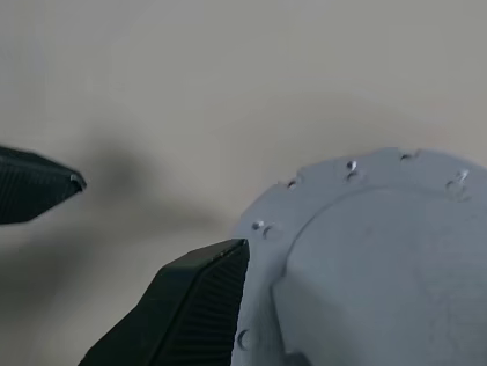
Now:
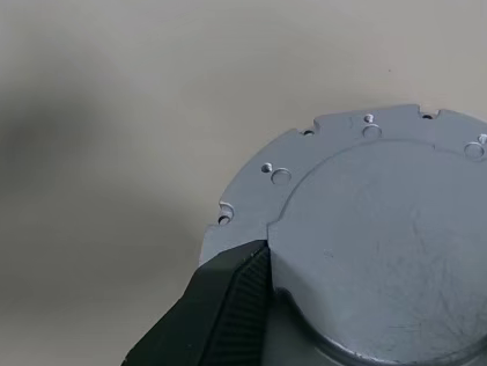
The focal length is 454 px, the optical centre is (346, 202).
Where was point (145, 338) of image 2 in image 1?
on the gripper
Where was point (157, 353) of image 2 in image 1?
on the gripper
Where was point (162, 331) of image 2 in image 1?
on the gripper
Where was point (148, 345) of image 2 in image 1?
on the gripper
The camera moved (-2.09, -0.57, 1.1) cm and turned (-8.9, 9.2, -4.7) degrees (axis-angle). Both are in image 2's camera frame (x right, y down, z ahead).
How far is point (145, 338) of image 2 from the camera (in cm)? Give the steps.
In image 1: it moves with the camera, so can't triangulate
Estimated depth ≈ 6.2 cm
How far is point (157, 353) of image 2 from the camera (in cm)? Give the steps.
In image 1: it moves with the camera, so can't triangulate
Estimated depth ≈ 6.0 cm
